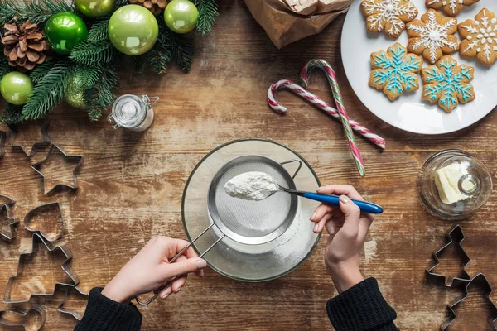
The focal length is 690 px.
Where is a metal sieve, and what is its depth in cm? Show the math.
Location: (246, 211)
Edge pixels: (137, 302), (301, 161)
Apparent size = sqrt((301 - 137)^2 + (302 - 161)^2) = 216 px
Actual size ≈ 24.3 cm
Distance = focal length * actual size / apparent size = 690 * 24.3 / 216 = 77.6 cm
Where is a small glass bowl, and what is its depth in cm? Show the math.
Location: (470, 176)
Edge pixels: (417, 187), (491, 182)
Apparent size = sqrt((491 - 417)^2 + (187 - 182)^2) = 74 px
Actual size ≈ 8.7 cm
Distance = focal length * actual size / apparent size = 690 * 8.7 / 74 = 81.1 cm
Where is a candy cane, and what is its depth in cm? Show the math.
Location: (319, 105)
Edge pixels: (271, 86), (384, 140)
Apparent size = sqrt((384 - 271)^2 + (140 - 86)^2) = 125 px
Actual size ≈ 14.8 cm
Distance = focal length * actual size / apparent size = 690 * 14.8 / 125 = 81.7 cm
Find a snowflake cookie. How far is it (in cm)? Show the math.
Location: (395, 71)
Edge pixels: (369, 83), (422, 58)
Apparent size = sqrt((422 - 369)^2 + (83 - 58)^2) = 59 px
Actual size ≈ 6.9 cm
Distance = focal length * actual size / apparent size = 690 * 6.9 / 59 = 80.7 cm
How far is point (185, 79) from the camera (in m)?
0.823
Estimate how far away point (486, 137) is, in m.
0.829
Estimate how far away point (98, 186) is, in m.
0.824
